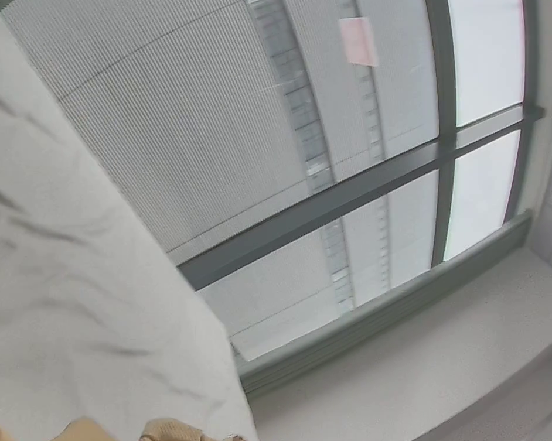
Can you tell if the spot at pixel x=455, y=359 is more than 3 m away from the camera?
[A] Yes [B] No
[B]
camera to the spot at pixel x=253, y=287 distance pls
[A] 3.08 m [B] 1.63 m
[B]
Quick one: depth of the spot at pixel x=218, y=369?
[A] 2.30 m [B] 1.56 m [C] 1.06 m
[C]
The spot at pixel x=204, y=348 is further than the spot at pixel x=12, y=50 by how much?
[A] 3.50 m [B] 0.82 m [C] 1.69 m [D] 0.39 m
[D]
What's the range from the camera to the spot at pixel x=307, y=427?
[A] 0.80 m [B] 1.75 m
[B]
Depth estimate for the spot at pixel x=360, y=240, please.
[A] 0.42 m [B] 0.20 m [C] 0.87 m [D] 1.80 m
[D]
